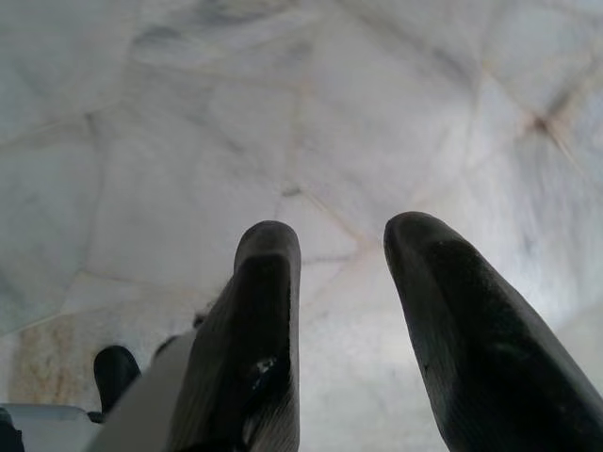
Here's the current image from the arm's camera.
Question: does point (x=71, y=347) exceed 300 millimetres in distance from the camera
Write 1 for yes and 0 for no.
Answer: 1

Question: How far from point (x=331, y=354) is point (x=411, y=166)?
Answer: 353 millimetres

Question: Let me know the depth of point (x=477, y=126).
Answer: 672 millimetres

Question: Can you tell if point (x=331, y=354) is more than 320 millimetres away from the camera? Write 1 for yes and 0 for no.
Answer: 1

Question: Compute the depth of point (x=411, y=166) in camera coordinates.
Answer: 665 millimetres

Question: Compute the depth of point (x=201, y=207) in camera coordinates.
Answer: 656 millimetres

Question: From the camera, how far is point (x=559, y=237)?
Answer: 668 millimetres

